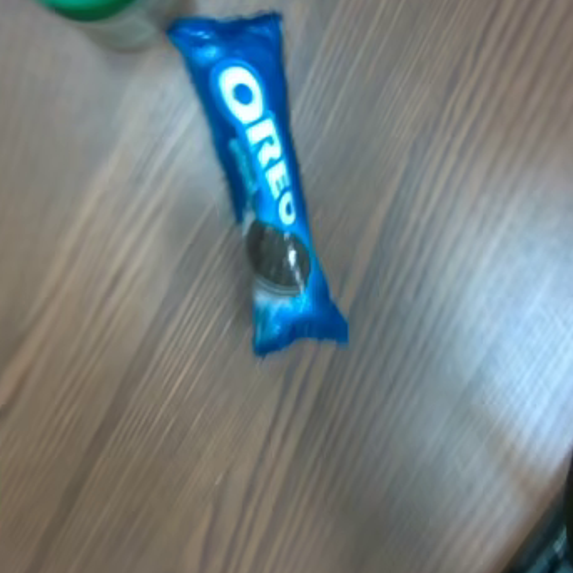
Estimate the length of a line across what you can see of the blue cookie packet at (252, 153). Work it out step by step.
True size ≈ 17.9 cm
Endpoints: (224, 20), (292, 342)
Apparent size = √((292 - 224)² + (342 - 20)²) = 329 px
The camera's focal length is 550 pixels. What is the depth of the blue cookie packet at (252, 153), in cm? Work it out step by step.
Distance from the camera = focal length · true size / apparent size = 550 · 17.9 / 329 = 29.9 cm
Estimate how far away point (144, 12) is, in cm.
26.9
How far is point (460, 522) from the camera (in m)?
0.066
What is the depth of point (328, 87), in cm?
31.7
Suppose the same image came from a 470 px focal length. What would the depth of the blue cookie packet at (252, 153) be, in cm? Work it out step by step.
Distance from the camera = focal length · true size / apparent size = 470 · 17.9 / 329 = 25.6 cm
